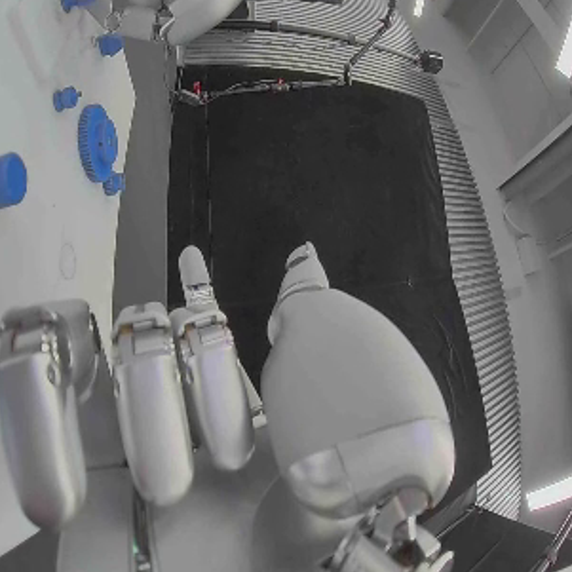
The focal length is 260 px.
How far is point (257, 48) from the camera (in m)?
1.017
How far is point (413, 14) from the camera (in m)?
1.843
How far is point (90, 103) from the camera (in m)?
0.187
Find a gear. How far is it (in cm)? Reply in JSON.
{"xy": [95, 145], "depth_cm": 18.6}
